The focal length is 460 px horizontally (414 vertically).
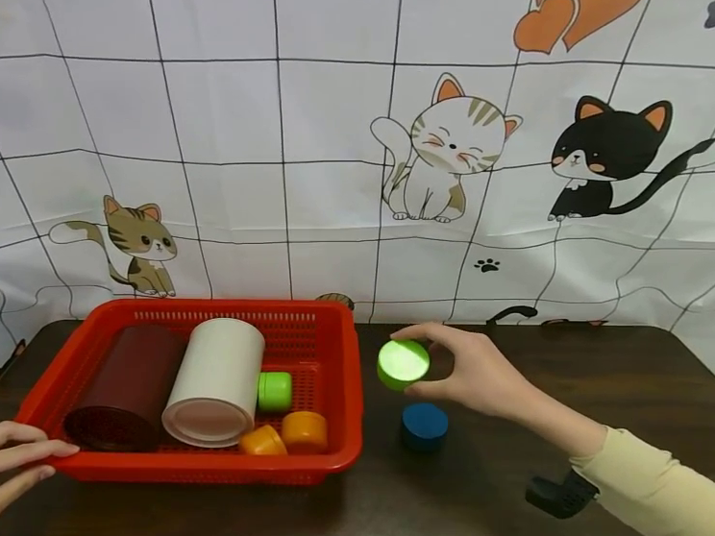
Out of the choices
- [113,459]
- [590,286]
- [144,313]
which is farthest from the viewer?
[590,286]

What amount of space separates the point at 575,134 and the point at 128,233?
58.2 cm

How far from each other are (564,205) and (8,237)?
2.341ft

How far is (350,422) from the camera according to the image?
18.30 inches

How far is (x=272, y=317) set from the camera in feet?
2.06

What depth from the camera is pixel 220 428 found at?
0.51 meters

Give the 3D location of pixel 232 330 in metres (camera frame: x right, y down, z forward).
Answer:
(-0.159, 0.088, 0.578)

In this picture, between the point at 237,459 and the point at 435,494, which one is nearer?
the point at 237,459

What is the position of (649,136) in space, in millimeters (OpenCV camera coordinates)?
(312, -157, 526)

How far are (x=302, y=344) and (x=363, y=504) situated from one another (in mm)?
231

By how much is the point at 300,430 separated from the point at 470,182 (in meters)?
0.36

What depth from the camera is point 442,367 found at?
52.9 centimetres

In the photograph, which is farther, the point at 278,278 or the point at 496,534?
the point at 278,278

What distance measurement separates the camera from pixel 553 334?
778 mm

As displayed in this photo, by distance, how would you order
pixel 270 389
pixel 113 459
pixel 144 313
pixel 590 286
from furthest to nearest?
pixel 590 286, pixel 144 313, pixel 270 389, pixel 113 459

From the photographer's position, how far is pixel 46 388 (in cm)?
47.0

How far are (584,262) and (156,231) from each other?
58.3 centimetres

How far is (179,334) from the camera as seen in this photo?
588 millimetres

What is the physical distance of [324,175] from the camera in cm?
54.5

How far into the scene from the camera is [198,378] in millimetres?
520

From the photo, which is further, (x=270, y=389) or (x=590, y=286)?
(x=590, y=286)

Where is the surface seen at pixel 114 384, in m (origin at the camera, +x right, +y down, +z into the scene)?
(-0.267, 0.142, 0.488)

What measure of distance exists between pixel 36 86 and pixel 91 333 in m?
0.33
